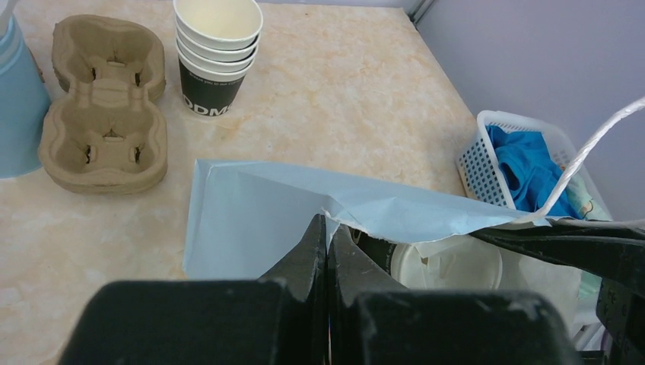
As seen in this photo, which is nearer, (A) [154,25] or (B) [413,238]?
(B) [413,238]

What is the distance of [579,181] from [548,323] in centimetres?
73.3

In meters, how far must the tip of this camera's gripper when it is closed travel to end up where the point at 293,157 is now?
0.352

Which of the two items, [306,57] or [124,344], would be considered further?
[306,57]

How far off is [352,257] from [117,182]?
301 mm

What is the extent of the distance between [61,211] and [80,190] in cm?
6.1

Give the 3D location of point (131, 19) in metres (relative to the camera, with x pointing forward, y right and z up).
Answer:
(0.479, -0.290, 0.241)

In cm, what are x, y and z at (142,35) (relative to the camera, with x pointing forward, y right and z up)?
(39.7, -22.6, 18.0)

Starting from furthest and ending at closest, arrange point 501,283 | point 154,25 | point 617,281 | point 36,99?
point 154,25, point 36,99, point 501,283, point 617,281

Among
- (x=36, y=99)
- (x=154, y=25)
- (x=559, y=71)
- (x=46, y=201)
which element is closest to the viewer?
(x=36, y=99)

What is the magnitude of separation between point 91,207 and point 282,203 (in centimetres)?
28.8

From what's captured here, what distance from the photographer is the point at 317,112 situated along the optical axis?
1.810 ft

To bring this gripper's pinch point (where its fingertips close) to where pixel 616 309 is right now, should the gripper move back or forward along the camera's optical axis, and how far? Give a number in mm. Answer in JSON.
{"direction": "forward", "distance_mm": 24}

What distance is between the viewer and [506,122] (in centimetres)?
60.0

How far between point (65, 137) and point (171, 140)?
124mm

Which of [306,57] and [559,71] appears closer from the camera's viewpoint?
[306,57]

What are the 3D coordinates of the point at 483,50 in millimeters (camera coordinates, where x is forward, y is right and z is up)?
(753, 359, 305)

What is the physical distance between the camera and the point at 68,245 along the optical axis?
13.13 inches

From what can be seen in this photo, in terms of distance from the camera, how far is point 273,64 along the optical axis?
21.93 inches

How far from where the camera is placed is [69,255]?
0.330m

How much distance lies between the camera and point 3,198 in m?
0.328

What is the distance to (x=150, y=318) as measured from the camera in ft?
0.103

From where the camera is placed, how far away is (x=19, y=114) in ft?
0.952

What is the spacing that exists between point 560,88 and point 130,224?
0.778m

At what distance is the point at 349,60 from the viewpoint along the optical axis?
2.115ft

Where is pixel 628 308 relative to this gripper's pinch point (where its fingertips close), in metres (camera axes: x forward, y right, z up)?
(0.011, 0.148, -0.043)

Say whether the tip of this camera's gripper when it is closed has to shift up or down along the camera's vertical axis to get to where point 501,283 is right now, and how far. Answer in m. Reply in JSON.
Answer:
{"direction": "down", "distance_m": 0.059}
